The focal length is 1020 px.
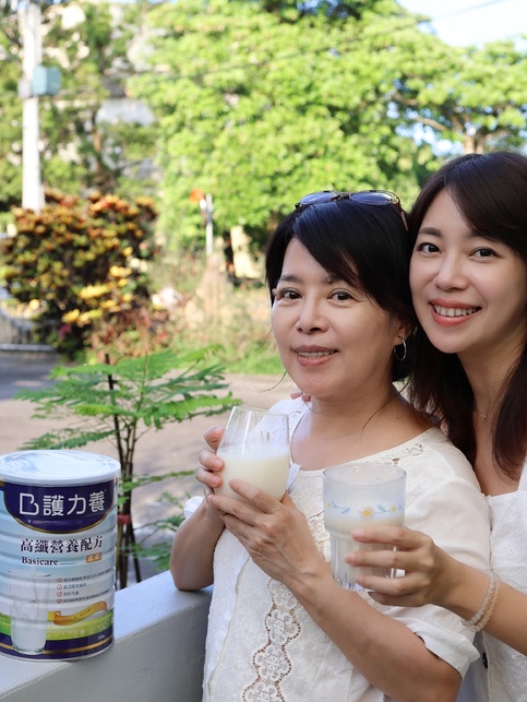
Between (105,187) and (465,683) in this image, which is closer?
(465,683)

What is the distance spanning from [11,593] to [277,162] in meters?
21.3

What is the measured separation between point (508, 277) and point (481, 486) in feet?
1.22

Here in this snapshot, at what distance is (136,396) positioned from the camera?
3352 mm

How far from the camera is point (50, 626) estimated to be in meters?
1.50

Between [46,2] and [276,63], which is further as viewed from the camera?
[46,2]

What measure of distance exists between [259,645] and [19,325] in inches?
638

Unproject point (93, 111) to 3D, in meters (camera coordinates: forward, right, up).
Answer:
(28.45, -4.63, 6.49)

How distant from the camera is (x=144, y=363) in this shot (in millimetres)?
3268

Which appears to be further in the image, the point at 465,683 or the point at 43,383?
the point at 43,383

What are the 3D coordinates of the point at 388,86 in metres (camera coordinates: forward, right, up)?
(21.79, 2.66, 5.56)

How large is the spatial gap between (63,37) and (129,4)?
2.03 metres

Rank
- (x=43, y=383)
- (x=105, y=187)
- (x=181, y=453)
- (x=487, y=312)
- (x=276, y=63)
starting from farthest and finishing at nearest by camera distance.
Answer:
(x=105, y=187) → (x=276, y=63) → (x=43, y=383) → (x=181, y=453) → (x=487, y=312)

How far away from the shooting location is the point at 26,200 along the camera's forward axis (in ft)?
70.4

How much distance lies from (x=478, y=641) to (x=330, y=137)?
20.9 meters

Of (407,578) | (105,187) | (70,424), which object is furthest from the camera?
(105,187)

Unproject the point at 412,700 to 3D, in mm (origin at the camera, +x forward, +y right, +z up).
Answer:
(1490, 224, -523)

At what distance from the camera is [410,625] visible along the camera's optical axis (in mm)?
1510

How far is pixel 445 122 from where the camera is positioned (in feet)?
74.6

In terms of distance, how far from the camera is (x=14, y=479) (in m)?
1.46

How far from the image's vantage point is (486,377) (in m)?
1.82

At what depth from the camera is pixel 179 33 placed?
80.7 ft

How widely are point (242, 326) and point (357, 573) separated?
1383 centimetres
